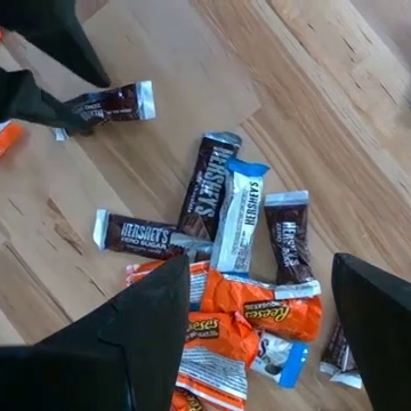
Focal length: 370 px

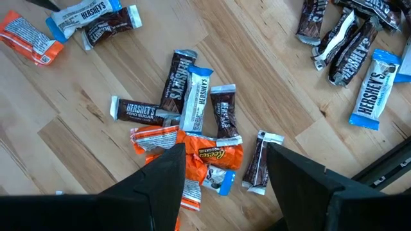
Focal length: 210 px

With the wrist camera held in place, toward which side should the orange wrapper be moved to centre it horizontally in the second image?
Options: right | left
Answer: right
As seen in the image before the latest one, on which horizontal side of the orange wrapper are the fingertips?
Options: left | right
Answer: left
